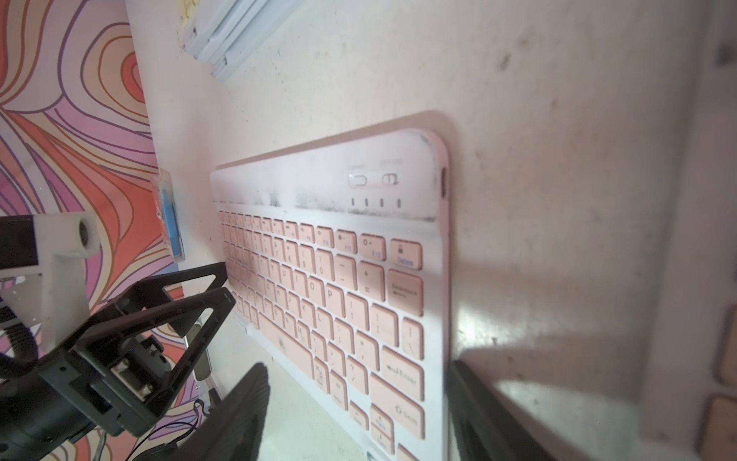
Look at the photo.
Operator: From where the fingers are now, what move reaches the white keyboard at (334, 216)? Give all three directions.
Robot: 0.012 m left, 0.036 m up and 0.054 m forward.
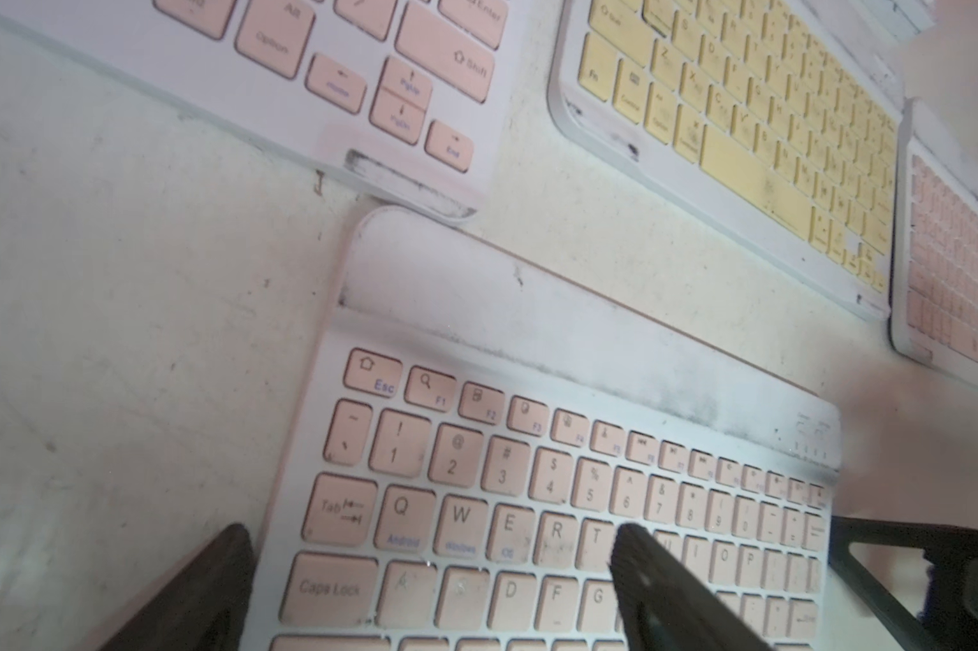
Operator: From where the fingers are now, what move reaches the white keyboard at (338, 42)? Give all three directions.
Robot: 0.023 m left, 0.095 m up and 0.062 m forward.
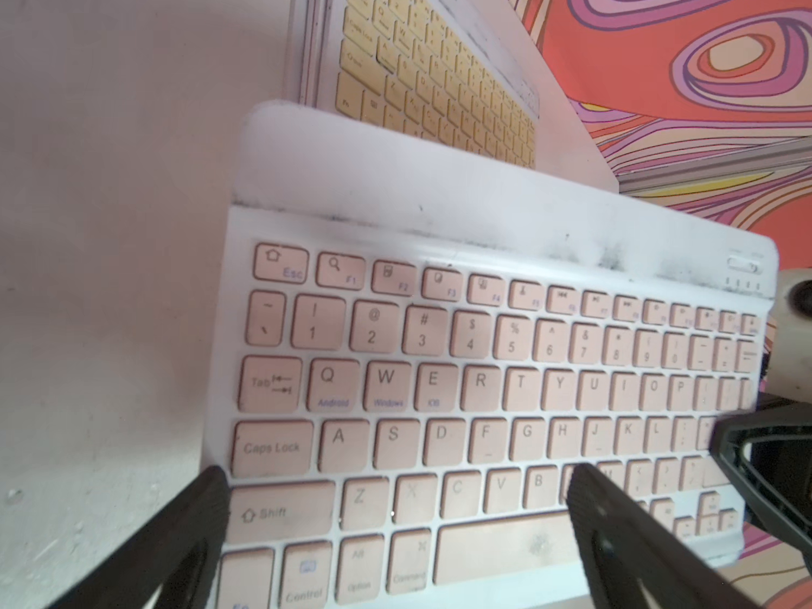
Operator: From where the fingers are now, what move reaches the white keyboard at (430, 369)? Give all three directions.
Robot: 0.011 m right, 0.010 m up and 0.032 m forward.
